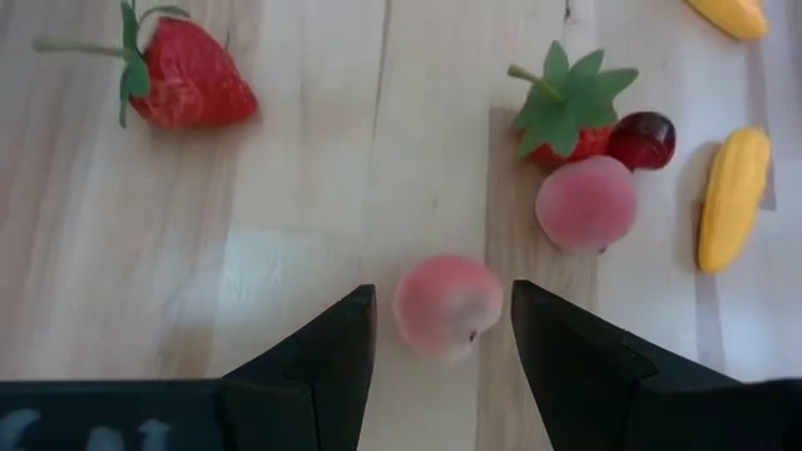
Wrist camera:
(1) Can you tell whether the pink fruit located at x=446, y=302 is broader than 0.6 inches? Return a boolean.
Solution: true
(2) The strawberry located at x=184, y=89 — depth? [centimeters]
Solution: 11.2 centimeters
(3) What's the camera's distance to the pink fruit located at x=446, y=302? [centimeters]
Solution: 11.8 centimeters
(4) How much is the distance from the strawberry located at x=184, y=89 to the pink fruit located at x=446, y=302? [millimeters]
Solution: 95 millimeters
